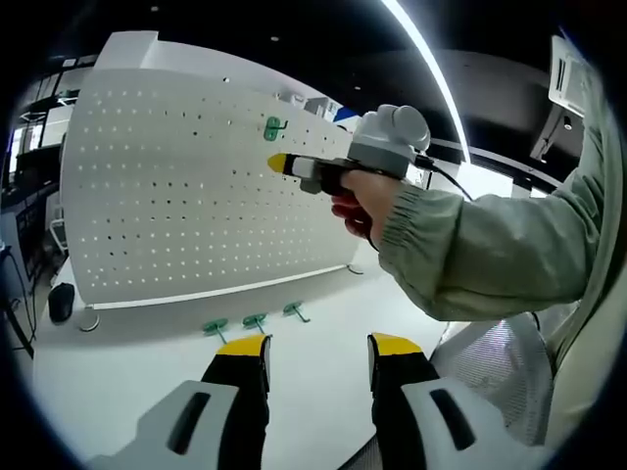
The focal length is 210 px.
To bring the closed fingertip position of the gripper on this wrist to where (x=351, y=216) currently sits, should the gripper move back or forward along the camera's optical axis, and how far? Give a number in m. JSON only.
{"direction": "forward", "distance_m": 0.108}

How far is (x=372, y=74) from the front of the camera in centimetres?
235.3

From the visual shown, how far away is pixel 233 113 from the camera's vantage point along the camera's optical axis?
0.256 m

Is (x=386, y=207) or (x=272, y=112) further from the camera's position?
(x=272, y=112)

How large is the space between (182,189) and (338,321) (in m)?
0.357

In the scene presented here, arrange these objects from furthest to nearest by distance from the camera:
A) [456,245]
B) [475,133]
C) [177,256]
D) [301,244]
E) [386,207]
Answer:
1. [475,133]
2. [301,244]
3. [177,256]
4. [386,207]
5. [456,245]

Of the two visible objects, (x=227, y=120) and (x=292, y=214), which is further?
(x=292, y=214)

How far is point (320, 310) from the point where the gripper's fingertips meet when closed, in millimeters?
295

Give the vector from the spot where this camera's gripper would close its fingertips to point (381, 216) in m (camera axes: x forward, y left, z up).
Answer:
(0.058, -0.061, 0.071)

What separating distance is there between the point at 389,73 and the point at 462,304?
133.61 inches

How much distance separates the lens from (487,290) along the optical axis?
0.381 feet

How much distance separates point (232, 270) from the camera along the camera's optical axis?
14.51 inches

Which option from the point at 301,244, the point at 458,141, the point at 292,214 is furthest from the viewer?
the point at 458,141

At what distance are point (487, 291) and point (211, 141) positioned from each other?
36.9 centimetres

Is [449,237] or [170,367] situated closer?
[449,237]

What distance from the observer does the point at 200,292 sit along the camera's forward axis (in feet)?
1.088

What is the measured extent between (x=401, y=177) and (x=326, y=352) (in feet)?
0.892

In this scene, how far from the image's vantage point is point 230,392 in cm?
5.2

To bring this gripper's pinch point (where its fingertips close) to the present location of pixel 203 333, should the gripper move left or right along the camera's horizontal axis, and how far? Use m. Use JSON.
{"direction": "left", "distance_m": 0.172}

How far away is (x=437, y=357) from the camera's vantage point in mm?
301

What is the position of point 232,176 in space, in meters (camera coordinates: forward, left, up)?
(0.303, 0.135, 0.100)

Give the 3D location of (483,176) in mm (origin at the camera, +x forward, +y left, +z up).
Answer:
(3912, -4297, 1625)

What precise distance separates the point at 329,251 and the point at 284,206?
21.1 cm

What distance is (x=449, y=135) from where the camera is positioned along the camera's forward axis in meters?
3.612

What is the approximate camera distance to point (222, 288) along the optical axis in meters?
0.366

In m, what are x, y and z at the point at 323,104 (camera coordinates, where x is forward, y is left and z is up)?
(2.625, -0.095, 2.015)

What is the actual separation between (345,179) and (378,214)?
1.92 inches
